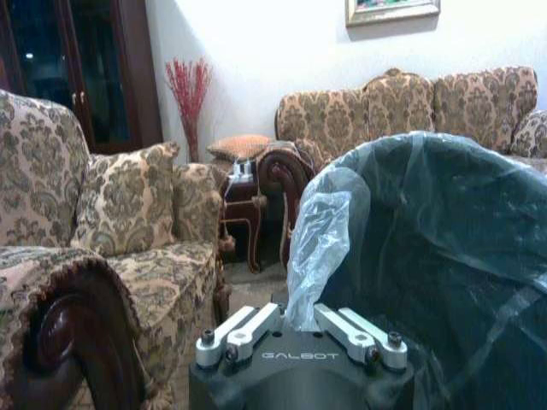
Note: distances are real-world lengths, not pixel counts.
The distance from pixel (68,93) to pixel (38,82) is 0.26 m.
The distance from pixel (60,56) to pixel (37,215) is 1.74 m.
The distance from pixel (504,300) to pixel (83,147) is 1.59 m.
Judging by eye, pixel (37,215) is 1.03 m from the camera.
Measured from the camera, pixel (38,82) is 2.27 m away.
